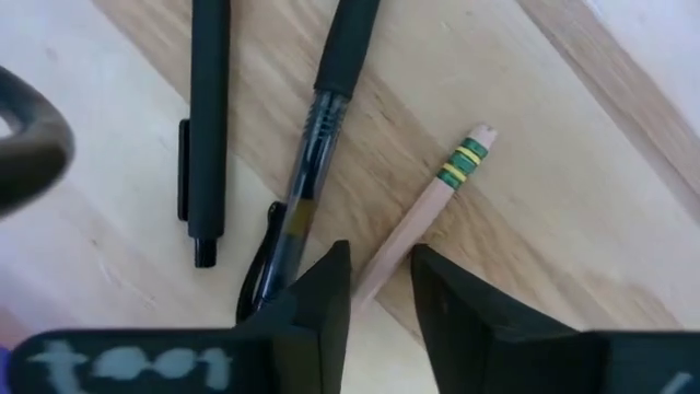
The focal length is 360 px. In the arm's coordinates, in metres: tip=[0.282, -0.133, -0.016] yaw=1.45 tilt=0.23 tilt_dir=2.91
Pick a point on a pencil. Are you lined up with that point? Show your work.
Pencil: at (426, 213)
Spot straight below the gripper: (385, 262)
Gap right in the picture ≈ 0.010 m
Gap up in the picture ≈ 0.016 m
Picture right, in the arm's axes = (cos(yaw), sin(yaw)) = (cos(1.45), sin(1.45)) = (0.121, 0.993)
Picture up, in the arm's axes = (-sin(yaw), cos(yaw)) = (-0.993, 0.121)
Move = gap right × picture right + gap up × picture up = 0.010 × (0.121, 0.993) + 0.016 × (-0.993, 0.121) = (-0.015, 0.012) m
New position = tip + move = (0.282, -0.133) + (-0.015, 0.012) = (0.267, -0.121) m
Length of the move = √((-0.015)² + 0.012²) = 0.019 m
Lined up (within 0.02 m)? 0.019 < 0.02, so yes
